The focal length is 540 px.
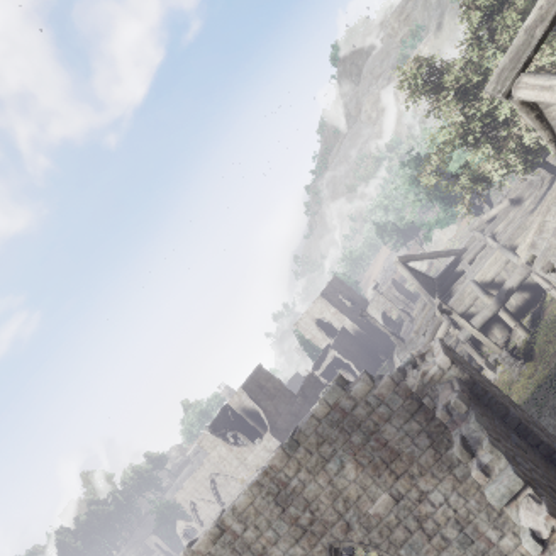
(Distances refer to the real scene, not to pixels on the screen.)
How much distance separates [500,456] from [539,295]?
56.3 ft

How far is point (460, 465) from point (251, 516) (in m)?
6.08

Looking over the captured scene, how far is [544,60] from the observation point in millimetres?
16785

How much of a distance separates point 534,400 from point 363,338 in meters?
43.2

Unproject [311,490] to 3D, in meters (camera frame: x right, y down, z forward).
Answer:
(1.01, 5.80, 15.70)

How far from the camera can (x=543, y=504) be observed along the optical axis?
11.0 m

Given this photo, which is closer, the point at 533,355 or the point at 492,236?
the point at 533,355

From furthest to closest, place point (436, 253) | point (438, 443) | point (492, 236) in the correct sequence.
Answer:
point (436, 253), point (492, 236), point (438, 443)

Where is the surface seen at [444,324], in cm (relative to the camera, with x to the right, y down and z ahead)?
(814, 211, 2599)

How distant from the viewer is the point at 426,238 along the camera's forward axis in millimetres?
45701

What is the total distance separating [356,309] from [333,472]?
51893mm

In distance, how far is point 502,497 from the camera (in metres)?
11.2

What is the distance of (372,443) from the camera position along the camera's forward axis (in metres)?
15.1

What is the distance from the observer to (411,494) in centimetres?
1503

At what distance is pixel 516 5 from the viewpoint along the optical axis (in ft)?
59.1

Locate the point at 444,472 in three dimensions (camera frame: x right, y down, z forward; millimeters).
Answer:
(4503, 5051, 14731)

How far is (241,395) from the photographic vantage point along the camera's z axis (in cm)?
5187

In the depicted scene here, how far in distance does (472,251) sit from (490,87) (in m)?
24.1

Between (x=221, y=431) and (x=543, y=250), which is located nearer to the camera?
(x=543, y=250)

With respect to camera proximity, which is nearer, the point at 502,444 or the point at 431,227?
the point at 502,444

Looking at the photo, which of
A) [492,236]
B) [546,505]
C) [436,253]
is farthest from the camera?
[436,253]

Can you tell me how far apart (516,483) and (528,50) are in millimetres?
8346

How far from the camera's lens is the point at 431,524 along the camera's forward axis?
15030mm
